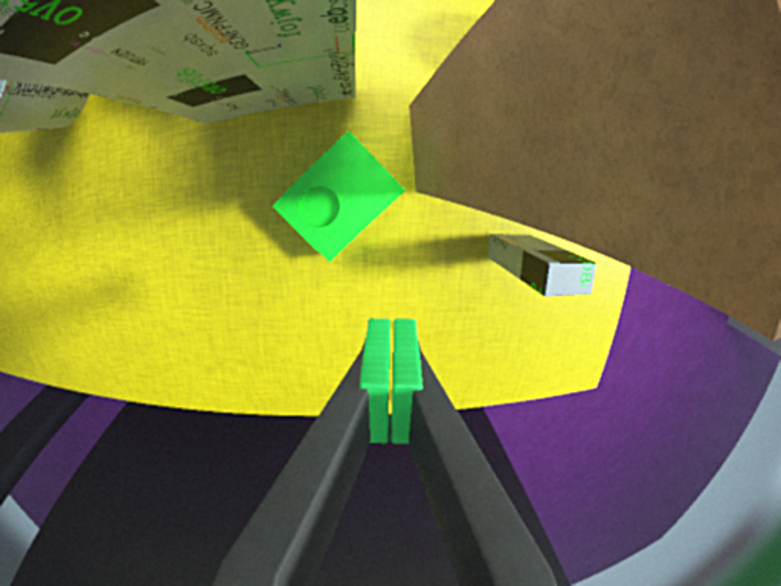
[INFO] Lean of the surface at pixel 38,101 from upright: 3 deg
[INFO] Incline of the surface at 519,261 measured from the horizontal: 90 deg
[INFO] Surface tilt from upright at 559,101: 0 deg
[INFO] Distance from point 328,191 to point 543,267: 15.0 centimetres
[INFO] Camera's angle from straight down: 21 deg
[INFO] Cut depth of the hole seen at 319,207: 0.6 centimetres
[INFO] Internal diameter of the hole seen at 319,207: 2.9 centimetres
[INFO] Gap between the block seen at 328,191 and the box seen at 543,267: 8.2 centimetres
